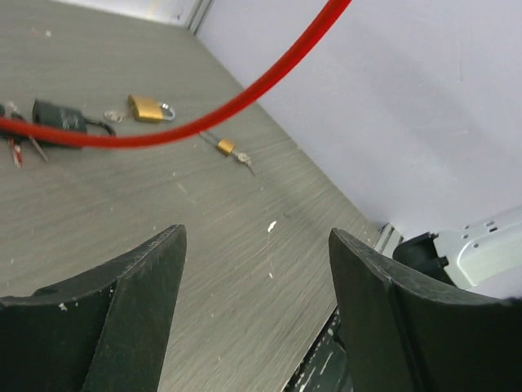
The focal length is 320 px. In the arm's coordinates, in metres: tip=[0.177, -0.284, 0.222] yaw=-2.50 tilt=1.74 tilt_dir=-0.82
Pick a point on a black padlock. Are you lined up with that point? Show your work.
Black padlock: pixel (50, 114)
Spot straight below the gripper: (119, 382)
Offset right in the picture ≈ -0.173 m
Offset up in the picture ≈ 0.231 m
Picture right, in the arm's axes = (cos(yaw), sin(yaw)) = (cos(-2.50), sin(-2.50)) = (-0.801, -0.598)
Picture up, in the arm's axes = (-sin(yaw), cos(yaw)) = (0.598, -0.801)
Move = offset right × picture right + offset up × picture up = -0.173 × (-0.801, -0.598) + 0.231 × (0.598, -0.801) = (0.277, -0.082) m
Goal = tip + move = (0.177, -0.284) + (0.277, -0.082) = (0.454, -0.366) m
Distance to move = √(0.277² + (-0.082)²) = 0.289 m
Lined up (within 0.02 m)? 0.289 ≥ 0.02, so no
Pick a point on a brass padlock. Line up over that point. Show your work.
Brass padlock: pixel (145, 109)
Spot straight below the gripper: (119, 382)
Offset right in the picture ≈ -0.094 m (measured parallel to the ground, though from here the point appears right of the landing spot)
Offset up in the picture ≈ 0.351 m
Picture right, in the arm's axes = (cos(yaw), sin(yaw)) = (cos(-2.50), sin(-2.50)) = (-0.801, -0.598)
Picture up, in the arm's axes = (-sin(yaw), cos(yaw)) = (0.598, -0.801)
Move = offset right × picture right + offset up × picture up = -0.094 × (-0.801, -0.598) + 0.351 × (0.598, -0.801) = (0.285, -0.225) m
Goal = tip + move = (0.177, -0.284) + (0.285, -0.225) = (0.462, -0.509) m
Distance to move = √(0.285² + (-0.225)²) = 0.363 m
Lined up before the move (within 0.02 m)? 0.363 ≥ 0.02, so no
